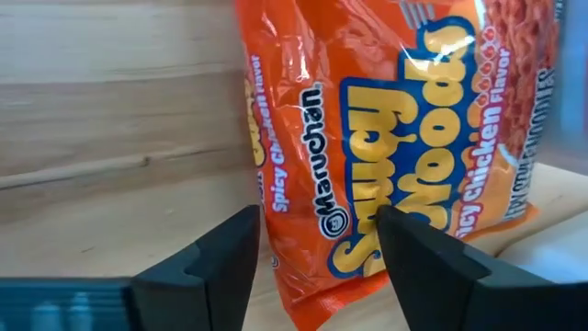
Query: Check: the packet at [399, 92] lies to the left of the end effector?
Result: No
